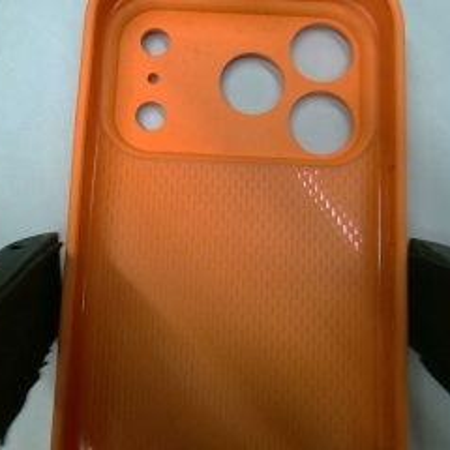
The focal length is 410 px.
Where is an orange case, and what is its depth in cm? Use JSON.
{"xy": [231, 327], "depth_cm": 8.6}
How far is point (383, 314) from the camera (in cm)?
8.4
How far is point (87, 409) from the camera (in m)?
0.084
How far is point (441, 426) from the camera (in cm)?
9.4
